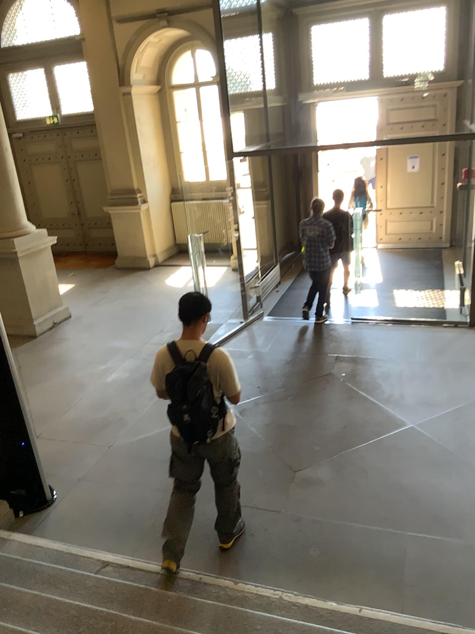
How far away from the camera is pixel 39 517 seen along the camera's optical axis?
4004 millimetres

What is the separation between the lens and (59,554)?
11.2 ft

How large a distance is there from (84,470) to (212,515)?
1.29 metres

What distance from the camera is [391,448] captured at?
446 cm

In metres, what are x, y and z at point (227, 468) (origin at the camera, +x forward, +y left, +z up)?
(3.46, 0.06, -1.04)

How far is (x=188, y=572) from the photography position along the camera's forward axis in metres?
3.28

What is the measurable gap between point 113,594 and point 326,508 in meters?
1.66

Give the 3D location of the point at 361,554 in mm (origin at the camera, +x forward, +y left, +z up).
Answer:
(3457, -820, -1606)

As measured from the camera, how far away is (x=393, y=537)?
3.57 meters

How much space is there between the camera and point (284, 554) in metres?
3.51

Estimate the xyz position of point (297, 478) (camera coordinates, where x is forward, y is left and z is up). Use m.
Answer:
(4.23, -0.49, -1.35)

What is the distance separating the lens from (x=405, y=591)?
3.14 m

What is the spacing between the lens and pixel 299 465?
4.38 metres

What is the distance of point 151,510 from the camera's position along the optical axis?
13.4ft
